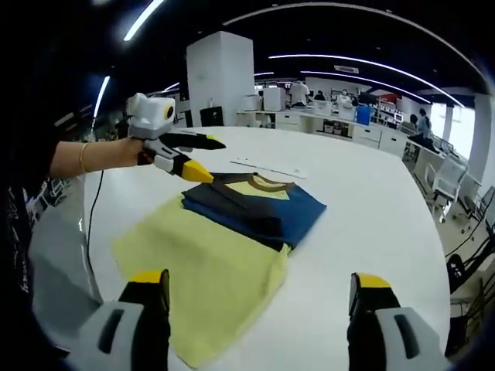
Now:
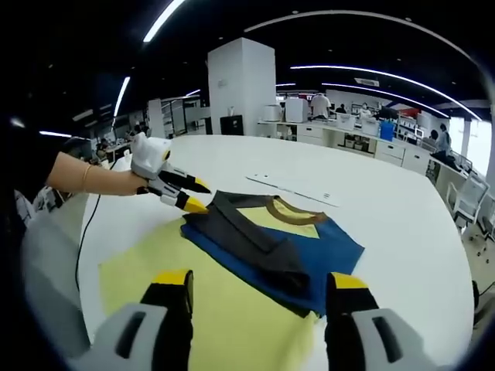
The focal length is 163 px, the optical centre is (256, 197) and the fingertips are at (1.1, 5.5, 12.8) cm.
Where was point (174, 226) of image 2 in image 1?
[175, 201]
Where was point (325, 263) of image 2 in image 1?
[294, 216]
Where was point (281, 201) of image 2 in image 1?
[259, 176]
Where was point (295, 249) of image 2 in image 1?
[270, 207]
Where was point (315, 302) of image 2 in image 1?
[286, 237]
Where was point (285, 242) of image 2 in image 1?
[262, 203]
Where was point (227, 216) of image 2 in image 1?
[217, 189]
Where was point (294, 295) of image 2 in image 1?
[270, 235]
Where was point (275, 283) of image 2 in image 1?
[256, 228]
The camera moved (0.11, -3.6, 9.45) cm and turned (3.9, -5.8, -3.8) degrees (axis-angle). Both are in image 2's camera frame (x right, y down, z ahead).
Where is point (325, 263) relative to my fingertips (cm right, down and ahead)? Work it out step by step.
Match in image 1: (294, 216)
Lens distortion: too large to triangulate
Depth by eye ≈ 21.6 cm
Right of the camera ≈ 10.4 cm
Down from the camera ≈ 10.0 cm
From the fingertips = (right, down, depth) − fingertips = (10.4, 10.0, 21.6) − (1.1, 5.5, 12.8) = (9.3, 4.5, 8.8) cm
Between the fingers? no
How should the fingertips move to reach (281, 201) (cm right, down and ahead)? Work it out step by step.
Match in image 1: (259, 176)
Lens distortion: small
Without the rotation = (259, 176) rotated by (-3.9, 5.8, 3.8) degrees = (277, 188)
Parallax in y = 188 − 201 = -13 px
Pixels from centre = 188 − 197 = -9 px
Depth = (focal length × move down − pixels from centre × move ahead) ÷ parallax = (163 × (-3.6) − (-9) × 9.45) ÷ (-13) = (-586.8 − (-85.05)) ÷ (-13) = -501.75 ÷ (-13) = 38.6 cm
Right of the camera = (x − centre x) × depth ÷ focal length = (281 − 256) × 38.6 ÷ 163 = 5.9 cm
Down from the camera = (y − centre y) × depth ÷ focal length = (201 − 197) × 38.6 ÷ 163 = 0.9 cm
From the fingertips = (right, down, depth) − fingertips = (5.9, 0.9, 38.6) − (1.1, 5.5, 12.8) = (4.8, -4.6, 25.8) cm
Between the fingers? no
